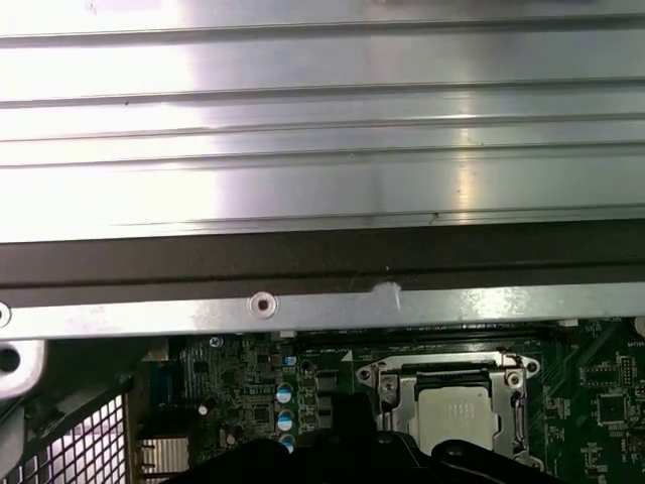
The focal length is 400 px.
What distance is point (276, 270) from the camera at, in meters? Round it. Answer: 0.07 meters
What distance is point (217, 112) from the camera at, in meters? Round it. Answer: 0.24 meters
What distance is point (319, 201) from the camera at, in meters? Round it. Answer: 0.24 meters
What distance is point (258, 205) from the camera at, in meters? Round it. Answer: 0.24 meters
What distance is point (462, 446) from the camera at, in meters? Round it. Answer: 0.11 meters
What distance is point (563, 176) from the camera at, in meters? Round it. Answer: 0.24 meters
